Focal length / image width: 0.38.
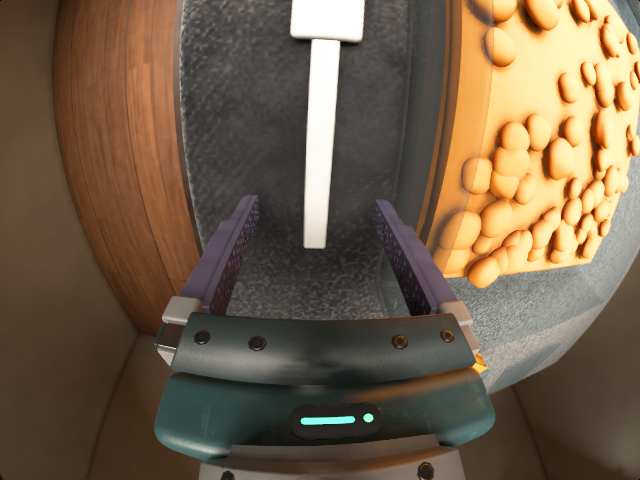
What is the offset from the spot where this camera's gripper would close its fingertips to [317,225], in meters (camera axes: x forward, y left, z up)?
(0.018, -0.001, -0.012)

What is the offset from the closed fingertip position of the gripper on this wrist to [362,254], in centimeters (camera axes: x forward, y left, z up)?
(4.1, -4.0, -3.6)

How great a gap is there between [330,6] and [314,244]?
0.573ft

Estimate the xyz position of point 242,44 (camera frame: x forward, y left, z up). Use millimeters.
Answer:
(114, 50, 127)

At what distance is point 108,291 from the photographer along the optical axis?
1.203 meters

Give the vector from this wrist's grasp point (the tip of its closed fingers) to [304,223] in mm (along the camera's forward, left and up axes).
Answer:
(18, 9, -10)

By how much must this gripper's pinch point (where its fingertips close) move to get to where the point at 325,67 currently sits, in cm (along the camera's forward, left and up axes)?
(-4.4, -0.6, 8.4)

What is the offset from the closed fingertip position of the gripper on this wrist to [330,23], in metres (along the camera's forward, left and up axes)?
(-0.063, -0.009, 0.107)

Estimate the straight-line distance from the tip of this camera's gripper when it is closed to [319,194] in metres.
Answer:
0.011

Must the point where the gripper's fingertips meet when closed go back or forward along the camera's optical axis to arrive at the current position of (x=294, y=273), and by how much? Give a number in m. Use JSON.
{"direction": "forward", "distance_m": 0.050}

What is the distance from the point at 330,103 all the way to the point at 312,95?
0.013 metres

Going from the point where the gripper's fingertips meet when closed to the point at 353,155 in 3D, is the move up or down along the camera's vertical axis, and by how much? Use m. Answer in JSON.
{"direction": "up", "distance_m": 0.036}

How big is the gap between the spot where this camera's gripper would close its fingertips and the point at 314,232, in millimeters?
27

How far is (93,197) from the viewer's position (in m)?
0.870

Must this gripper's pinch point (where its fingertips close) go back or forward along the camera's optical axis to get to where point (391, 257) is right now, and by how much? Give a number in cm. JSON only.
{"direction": "back", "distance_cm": 3.9}

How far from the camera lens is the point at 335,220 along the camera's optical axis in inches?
7.41

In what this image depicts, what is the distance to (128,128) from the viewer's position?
72.4 cm

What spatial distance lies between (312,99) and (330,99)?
1.1 centimetres

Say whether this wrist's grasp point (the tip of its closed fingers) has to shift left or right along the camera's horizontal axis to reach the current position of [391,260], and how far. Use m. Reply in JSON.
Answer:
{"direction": "right", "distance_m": 0.042}

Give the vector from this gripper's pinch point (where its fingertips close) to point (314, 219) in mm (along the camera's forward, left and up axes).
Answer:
(15, 2, -7)
